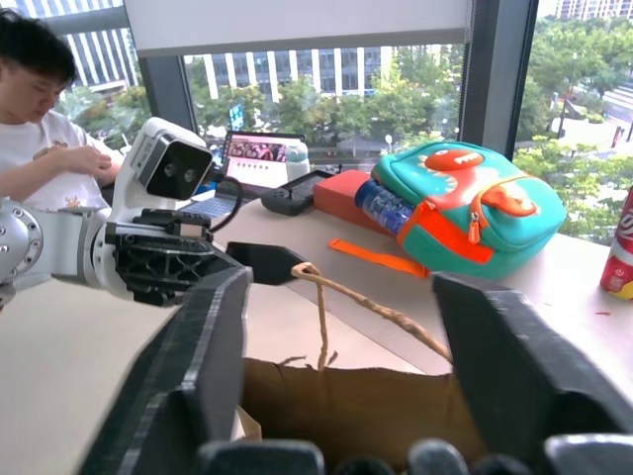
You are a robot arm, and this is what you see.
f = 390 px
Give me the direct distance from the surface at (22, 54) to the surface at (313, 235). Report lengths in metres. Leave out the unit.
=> 0.76
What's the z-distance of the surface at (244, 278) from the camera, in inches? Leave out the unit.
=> 4
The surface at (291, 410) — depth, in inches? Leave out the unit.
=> 10
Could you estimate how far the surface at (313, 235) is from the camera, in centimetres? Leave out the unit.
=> 65
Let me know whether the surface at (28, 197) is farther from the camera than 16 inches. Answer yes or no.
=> Yes
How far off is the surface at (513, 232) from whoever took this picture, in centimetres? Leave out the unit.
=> 44
